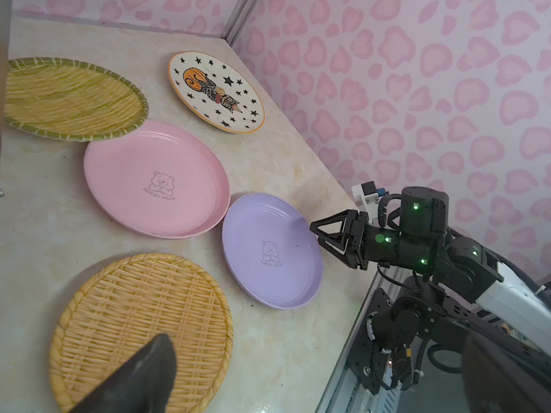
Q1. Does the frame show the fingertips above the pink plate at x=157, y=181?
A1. no

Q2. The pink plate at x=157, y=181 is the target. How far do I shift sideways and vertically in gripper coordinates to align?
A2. left: 23.9 centimeters; down: 11.1 centimeters

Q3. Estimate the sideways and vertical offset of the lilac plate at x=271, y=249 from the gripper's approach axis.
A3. left: 7.9 centimeters; down: 24.5 centimeters

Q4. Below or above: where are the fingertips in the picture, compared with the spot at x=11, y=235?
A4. below

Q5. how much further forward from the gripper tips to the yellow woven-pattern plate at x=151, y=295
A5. about 19.2 centimeters

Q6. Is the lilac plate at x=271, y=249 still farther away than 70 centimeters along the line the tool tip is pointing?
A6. no

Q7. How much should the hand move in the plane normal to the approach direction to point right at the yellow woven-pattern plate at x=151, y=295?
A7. left: 19.4 centimeters; down: 18.1 centimeters

